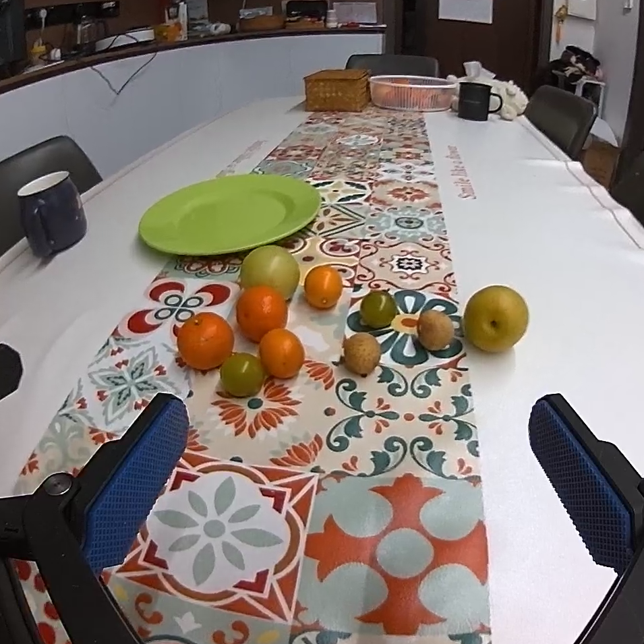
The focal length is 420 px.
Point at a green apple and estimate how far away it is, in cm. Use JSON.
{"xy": [496, 315], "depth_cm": 27.3}
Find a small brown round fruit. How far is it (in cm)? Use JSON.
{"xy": [361, 351], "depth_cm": 26.9}
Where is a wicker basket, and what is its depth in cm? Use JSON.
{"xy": [328, 90], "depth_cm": 101.6}
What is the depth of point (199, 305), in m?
0.341
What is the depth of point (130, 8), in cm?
161.5
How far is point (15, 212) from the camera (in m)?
0.486
